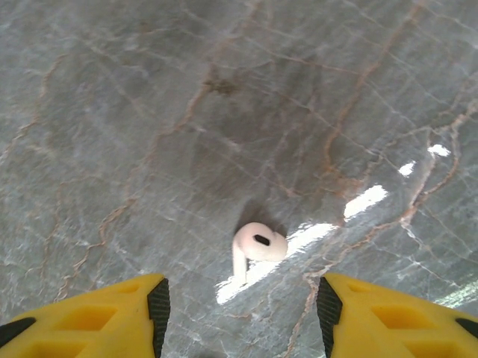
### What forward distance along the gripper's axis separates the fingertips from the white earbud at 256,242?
About 2.3cm

